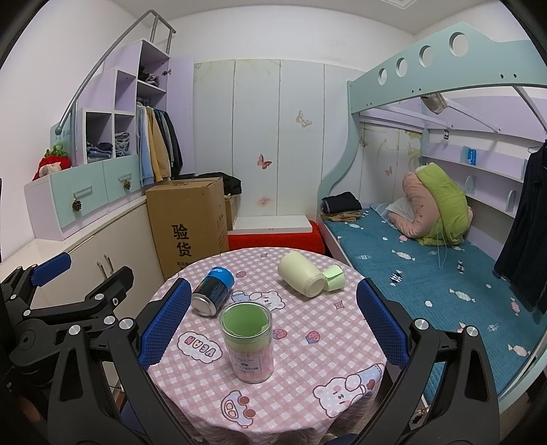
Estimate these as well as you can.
(1) Please tell me whether the bed near (427, 270) or the blue can near (213, 287) is farther from the camera.
Solution: bed
(2) Tell me the distance from the viewpoint to the cup near (301, 278). Answer in m. Just the number.
Solution: 0.458
(3) Let me check the distance from the cup near (301, 278) to the jar near (249, 344). Answer in m. Just the number.
Solution: 0.253
(4) From the viewpoint of this shot, is the round table near (342, 329) under 0.7 m away? (yes/no)
Solution: Yes
(5) So how far is the blue can near (213, 287) from the small green lid near (333, 278)? Answer in m. Just the number.
Solution: 0.272
